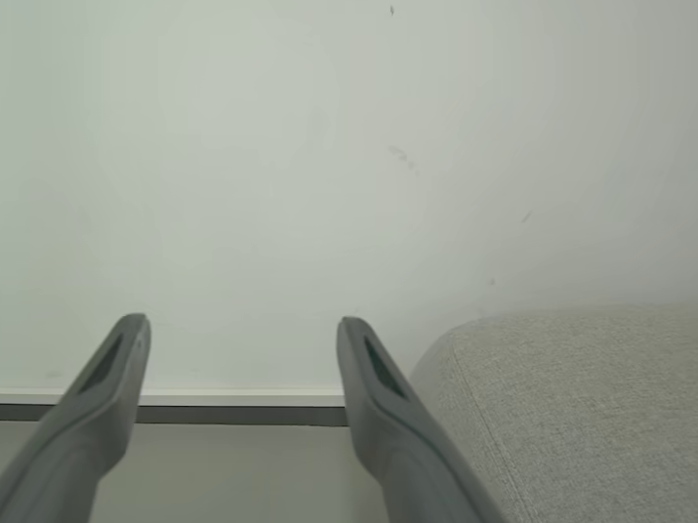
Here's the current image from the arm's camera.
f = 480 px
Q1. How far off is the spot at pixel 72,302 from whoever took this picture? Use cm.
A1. about 66.3 cm

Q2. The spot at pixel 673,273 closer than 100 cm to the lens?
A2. yes

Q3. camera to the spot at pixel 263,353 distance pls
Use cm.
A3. about 72.1 cm

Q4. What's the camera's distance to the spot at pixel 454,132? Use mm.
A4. about 618 mm

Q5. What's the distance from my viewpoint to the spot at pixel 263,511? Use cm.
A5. about 61.7 cm

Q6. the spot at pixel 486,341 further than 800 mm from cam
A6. no

